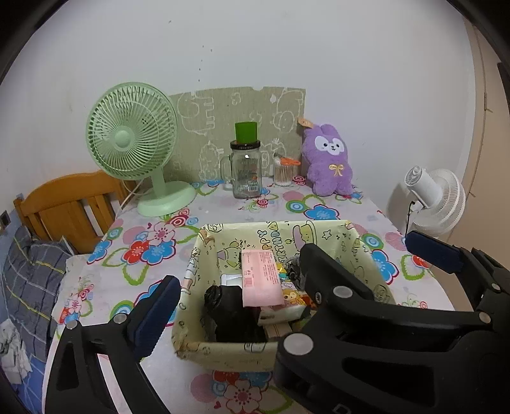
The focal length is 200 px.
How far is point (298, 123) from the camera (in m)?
0.523
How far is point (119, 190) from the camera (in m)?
0.523
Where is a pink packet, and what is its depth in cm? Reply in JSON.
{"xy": [259, 277], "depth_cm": 19.6}
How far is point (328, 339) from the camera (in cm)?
4.7
